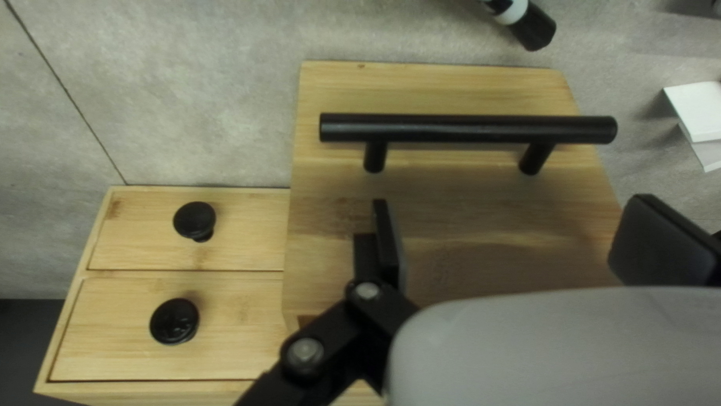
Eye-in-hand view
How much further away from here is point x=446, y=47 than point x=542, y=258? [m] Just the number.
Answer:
0.061
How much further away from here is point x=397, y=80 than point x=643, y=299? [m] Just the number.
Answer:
0.144
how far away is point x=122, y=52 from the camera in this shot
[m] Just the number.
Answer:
0.232
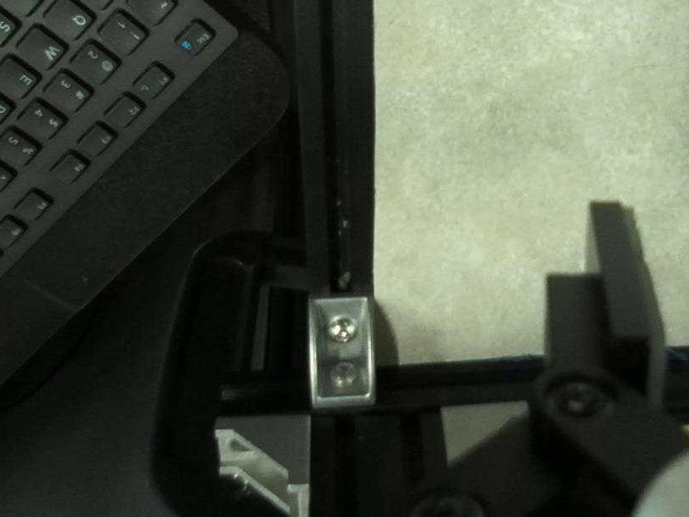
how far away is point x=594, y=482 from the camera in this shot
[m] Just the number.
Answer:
0.098
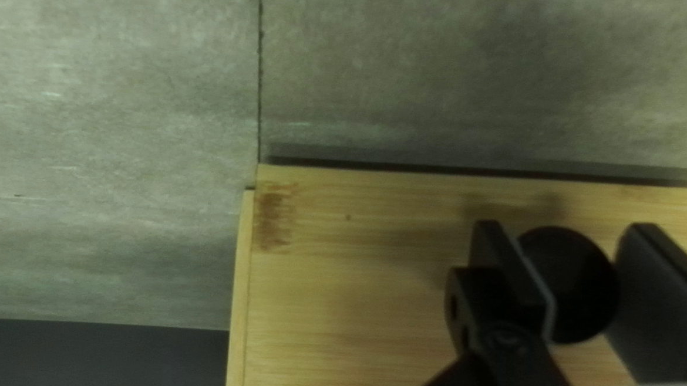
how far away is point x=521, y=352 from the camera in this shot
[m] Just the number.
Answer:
0.111
